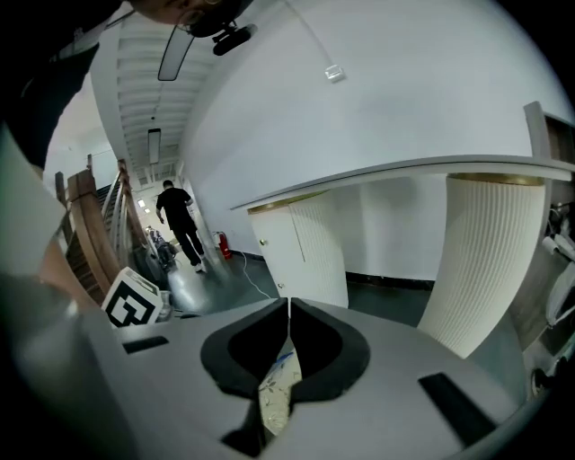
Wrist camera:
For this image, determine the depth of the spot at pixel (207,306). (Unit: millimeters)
1112 mm.
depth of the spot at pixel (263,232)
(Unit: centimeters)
50.6 cm.
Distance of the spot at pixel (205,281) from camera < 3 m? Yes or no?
Yes.
